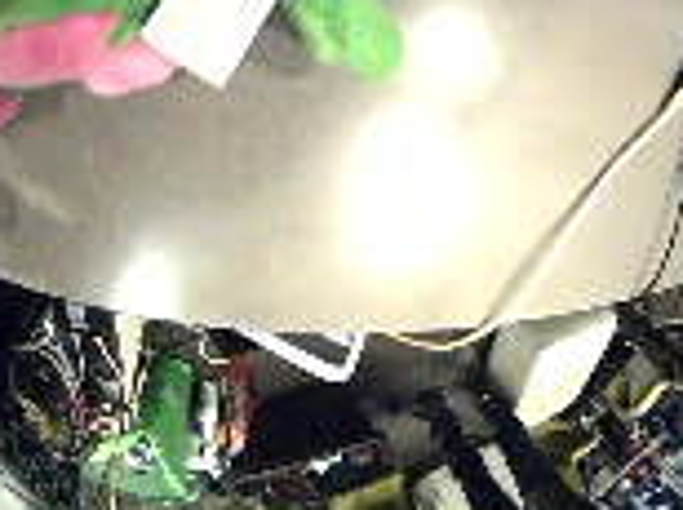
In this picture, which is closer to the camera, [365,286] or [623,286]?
[365,286]

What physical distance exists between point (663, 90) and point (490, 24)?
210mm

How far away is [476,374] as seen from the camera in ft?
5.05

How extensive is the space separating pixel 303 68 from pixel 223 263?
0.10 m

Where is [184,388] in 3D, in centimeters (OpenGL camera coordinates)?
(-49.9, -44.3, -103.0)

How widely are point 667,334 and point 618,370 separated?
1069 millimetres

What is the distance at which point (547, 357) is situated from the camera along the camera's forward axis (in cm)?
109.3

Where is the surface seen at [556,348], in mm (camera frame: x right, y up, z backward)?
(756, -384, -1081)

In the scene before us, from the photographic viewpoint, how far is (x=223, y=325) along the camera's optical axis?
0.18 m

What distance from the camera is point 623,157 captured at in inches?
7.60

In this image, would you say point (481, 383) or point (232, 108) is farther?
point (481, 383)

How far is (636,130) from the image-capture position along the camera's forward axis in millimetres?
191

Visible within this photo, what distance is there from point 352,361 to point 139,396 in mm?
672

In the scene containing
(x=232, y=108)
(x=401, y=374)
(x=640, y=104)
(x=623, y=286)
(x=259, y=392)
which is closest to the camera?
(x=232, y=108)

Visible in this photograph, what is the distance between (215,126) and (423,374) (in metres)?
1.48

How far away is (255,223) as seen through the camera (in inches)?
6.10

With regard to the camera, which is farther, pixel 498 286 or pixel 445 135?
pixel 498 286

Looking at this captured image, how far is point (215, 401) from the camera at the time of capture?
1.13 m

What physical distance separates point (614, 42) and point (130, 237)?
31.0 centimetres

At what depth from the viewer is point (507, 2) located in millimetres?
120

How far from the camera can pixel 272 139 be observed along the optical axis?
0.14 m

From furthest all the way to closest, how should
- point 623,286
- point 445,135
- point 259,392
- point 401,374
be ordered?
point 401,374
point 259,392
point 623,286
point 445,135

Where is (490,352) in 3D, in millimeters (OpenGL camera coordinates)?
(635, -460, -1409)
